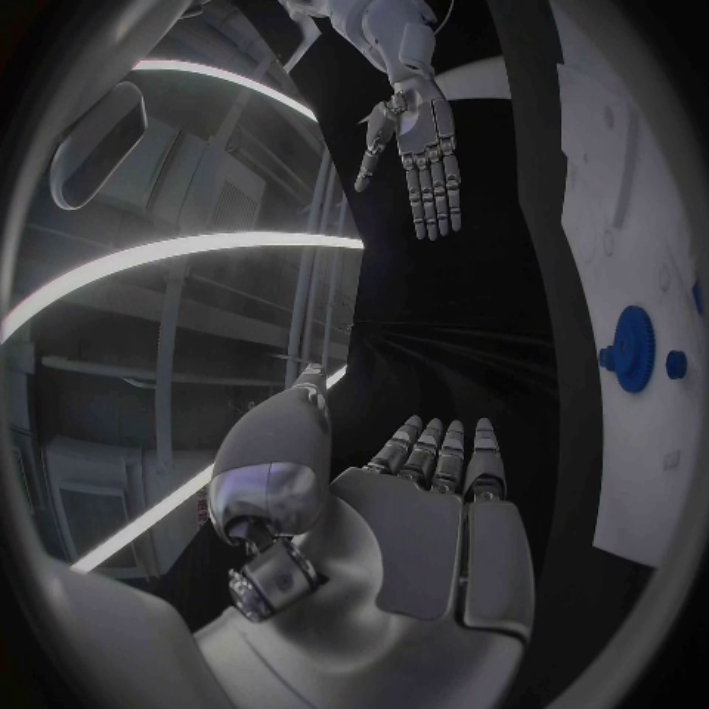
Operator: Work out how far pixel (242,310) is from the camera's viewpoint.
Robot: Approximately 2.15 m
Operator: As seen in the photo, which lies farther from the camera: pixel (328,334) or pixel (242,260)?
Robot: Pixel (328,334)
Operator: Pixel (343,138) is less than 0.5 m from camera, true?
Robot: No
